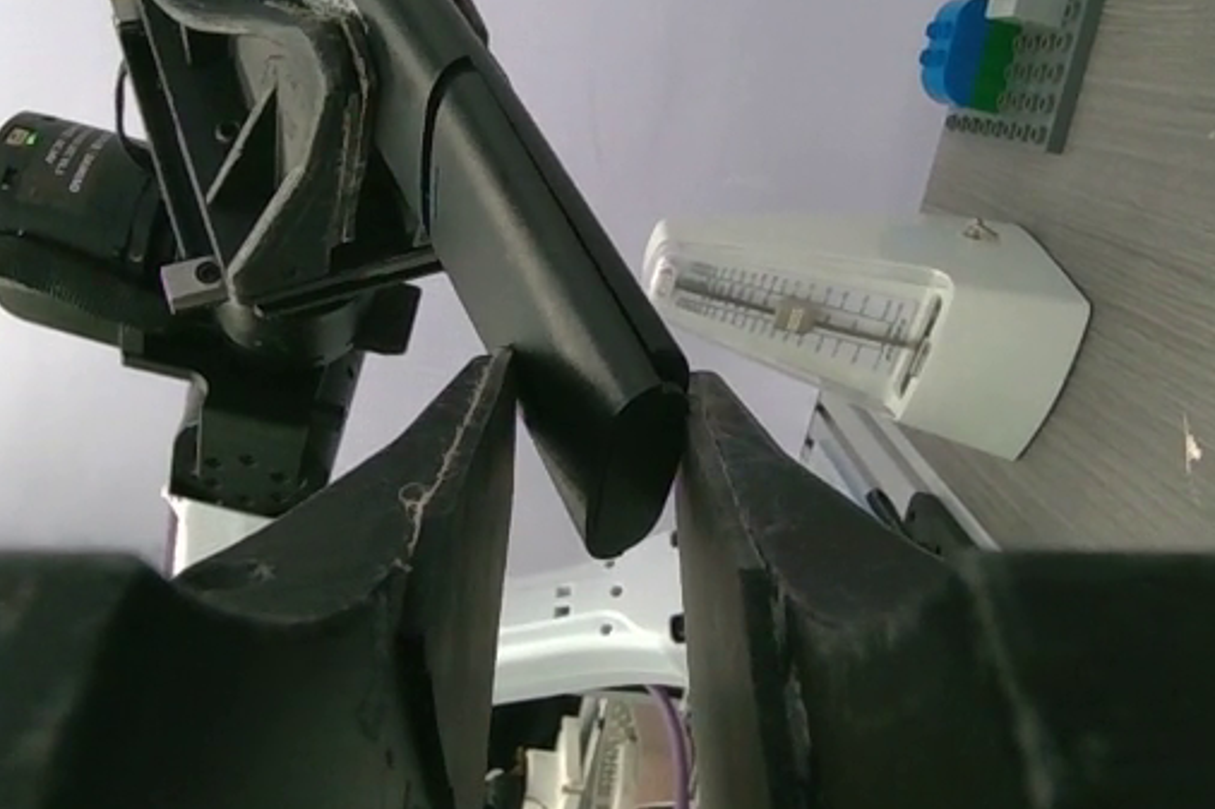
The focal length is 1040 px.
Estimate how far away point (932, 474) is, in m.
0.604
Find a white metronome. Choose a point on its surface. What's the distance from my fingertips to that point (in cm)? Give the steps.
Where the fingertips would meet: pixel (594, 388), depth ≈ 14.9 cm
White metronome: pixel (865, 318), depth ≈ 50.1 cm
Ahead = object depth - fingertip depth = 50.1 - 14.9 = 35.2 cm
Right of the fingertips ≈ 12.3 cm
Down from the fingertips ≈ 0.6 cm
Total distance = √(ahead² + right² + down²) = √(35.2² + 12.3² + 0.6²) = 37.3 cm
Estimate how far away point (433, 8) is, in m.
0.164
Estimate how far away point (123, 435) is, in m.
0.786
